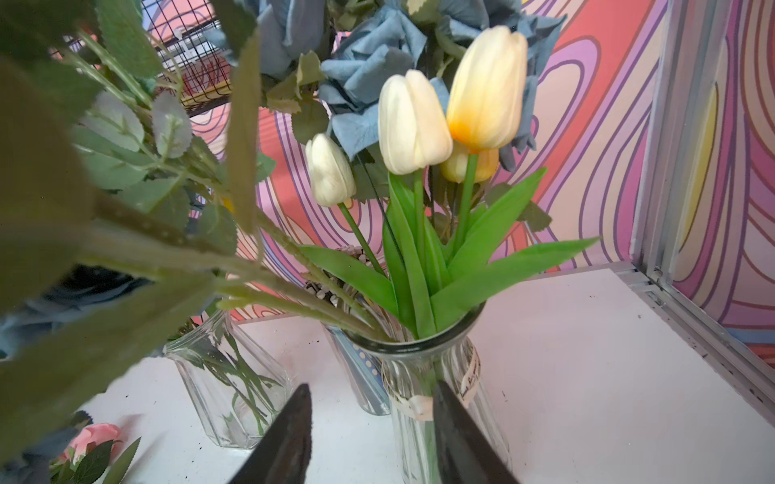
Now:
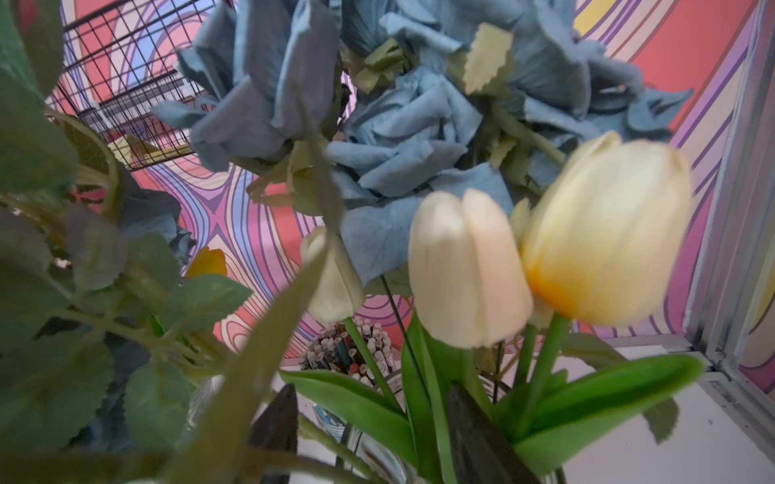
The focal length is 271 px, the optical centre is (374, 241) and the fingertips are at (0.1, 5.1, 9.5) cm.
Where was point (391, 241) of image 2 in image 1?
[369, 132]
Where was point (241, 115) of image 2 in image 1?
[265, 34]
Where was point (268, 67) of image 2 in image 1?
[281, 4]
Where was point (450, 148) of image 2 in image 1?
[402, 55]
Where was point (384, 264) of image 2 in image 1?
[364, 144]
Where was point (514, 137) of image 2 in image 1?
[451, 55]
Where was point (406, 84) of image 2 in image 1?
[374, 18]
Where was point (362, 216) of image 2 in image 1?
[348, 119]
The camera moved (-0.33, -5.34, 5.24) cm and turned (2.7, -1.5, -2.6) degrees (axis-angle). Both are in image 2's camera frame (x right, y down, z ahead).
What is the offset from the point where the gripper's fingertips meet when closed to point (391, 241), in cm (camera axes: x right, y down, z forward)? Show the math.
Same point in image 1: (369, 132)
Lens distortion: small, but non-square pixels can throw off triangulation
Estimated depth ≈ 10.0 cm
Right of the camera = (x − centre x) × depth ÷ focal length = (391 − 374) × 10.0 ÷ 271 = 0.6 cm
Down from the camera = (y − centre y) × depth ÷ focal length = (241 − 241) × 10.0 ÷ 271 = 0.0 cm
From the fingertips = (right, down, depth) − fingertips = (0.6, 0.0, 10.0) − (0.1, 5.1, 9.5) = (0.5, -5.1, 0.5) cm
If I closed now, would that point be between the fingertips? no
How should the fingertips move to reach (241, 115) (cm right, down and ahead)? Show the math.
Same point in image 1: (265, 34)
Lens distortion: small, but non-square pixels can throw off triangulation
Estimated depth ≈ 8.4 cm
Right of the camera ≈ -4.1 cm
Down from the camera ≈ -3.7 cm
From the fingertips = (right, down, depth) − fingertips = (-4.1, -3.7, 8.4) − (0.1, 5.1, 9.5) = (-4.2, -8.8, -1.1) cm
If I closed now, would that point be between the fingertips? no
